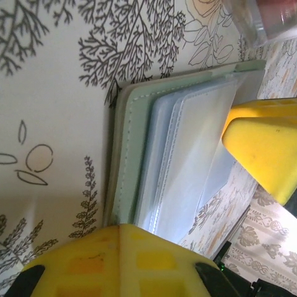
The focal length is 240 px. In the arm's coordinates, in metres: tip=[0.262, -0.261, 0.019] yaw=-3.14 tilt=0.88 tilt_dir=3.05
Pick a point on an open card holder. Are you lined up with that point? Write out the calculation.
Open card holder: pixel (129, 155)
Spot straight below the gripper: (110, 231)
Error right in the image ≈ 0.004 m
Error up in the image ≈ 0.035 m
Image right, in the arm's axes = (cos(yaw), sin(yaw)) = (cos(-3.14), sin(-3.14)) = (-1.000, -0.002)
Image up, in the arm's axes = (-sin(yaw), cos(yaw)) = (0.002, -1.000)
Move = error right × image right + error up × image up = 0.004 × (-1.000, -0.002) + 0.035 × (0.002, -1.000) = (-0.004, -0.035) m
Goal = tip + move = (0.262, -0.261) + (-0.004, -0.035) = (0.258, -0.296) m
Length of the move = √((-0.004)² + (-0.035)²) = 0.035 m
Lined up (within 0.02 m)? 0.035 ≥ 0.02, so no
